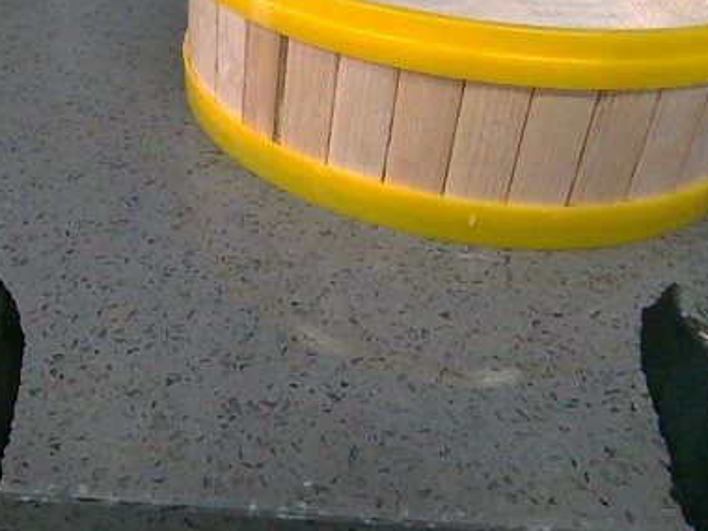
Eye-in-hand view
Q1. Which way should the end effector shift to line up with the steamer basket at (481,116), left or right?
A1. right

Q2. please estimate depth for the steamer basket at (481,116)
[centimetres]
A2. 20

